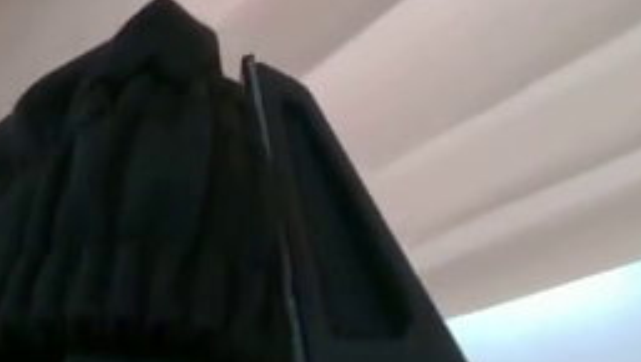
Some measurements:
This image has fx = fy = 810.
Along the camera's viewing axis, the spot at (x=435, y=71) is 0.786 metres out.
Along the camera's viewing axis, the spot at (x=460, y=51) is 0.762 metres out.
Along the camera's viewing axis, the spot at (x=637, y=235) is 1.110 metres out.
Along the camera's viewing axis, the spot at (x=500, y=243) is 1.141 metres out.
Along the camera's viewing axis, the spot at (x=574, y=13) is 0.719 metres out.
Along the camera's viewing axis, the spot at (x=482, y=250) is 1.157 metres out.
